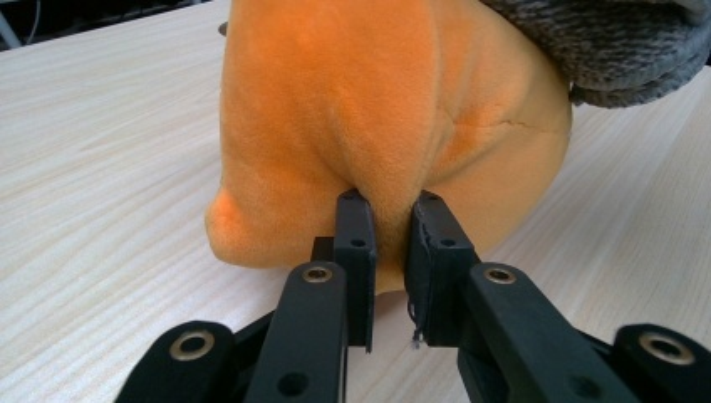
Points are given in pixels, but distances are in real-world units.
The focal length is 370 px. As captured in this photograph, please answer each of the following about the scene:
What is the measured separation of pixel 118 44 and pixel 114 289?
24.9 cm

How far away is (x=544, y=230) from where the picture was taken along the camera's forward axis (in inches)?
7.01

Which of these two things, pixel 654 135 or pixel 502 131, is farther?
pixel 654 135

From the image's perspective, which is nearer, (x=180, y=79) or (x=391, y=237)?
(x=391, y=237)

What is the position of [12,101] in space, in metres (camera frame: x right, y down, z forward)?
(-0.223, -0.065, 0.235)

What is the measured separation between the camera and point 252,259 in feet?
0.333

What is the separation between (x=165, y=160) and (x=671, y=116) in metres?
0.338

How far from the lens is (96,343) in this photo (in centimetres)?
13.2

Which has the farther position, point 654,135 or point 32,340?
point 654,135

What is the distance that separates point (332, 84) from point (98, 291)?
5.21 inches

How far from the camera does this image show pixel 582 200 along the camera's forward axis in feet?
0.635

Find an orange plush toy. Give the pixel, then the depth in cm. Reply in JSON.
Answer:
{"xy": [378, 118], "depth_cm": 8.5}

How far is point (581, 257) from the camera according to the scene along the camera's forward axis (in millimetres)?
167

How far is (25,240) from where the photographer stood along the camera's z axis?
0.161 m

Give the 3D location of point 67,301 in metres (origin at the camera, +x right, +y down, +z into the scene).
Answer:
(-0.113, 0.039, 0.142)

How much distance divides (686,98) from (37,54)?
504 millimetres

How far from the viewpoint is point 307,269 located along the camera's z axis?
0.073 meters

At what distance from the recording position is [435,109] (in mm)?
86
